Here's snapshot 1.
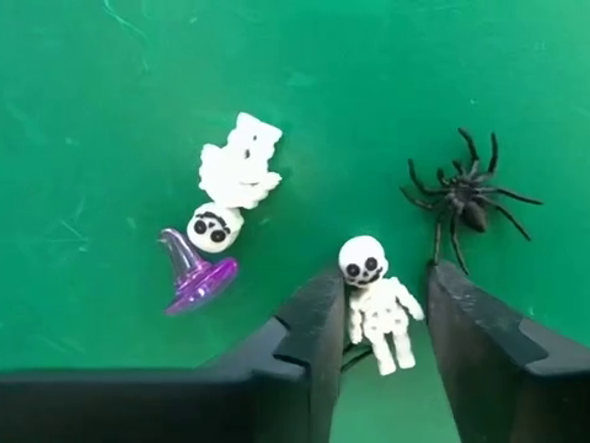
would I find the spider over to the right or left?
right

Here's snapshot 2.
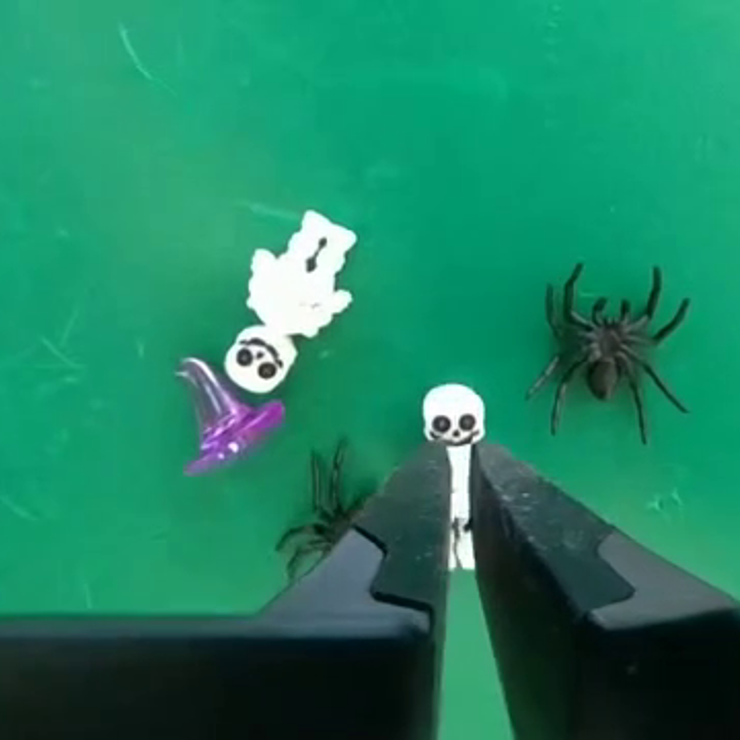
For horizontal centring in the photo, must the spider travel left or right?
left

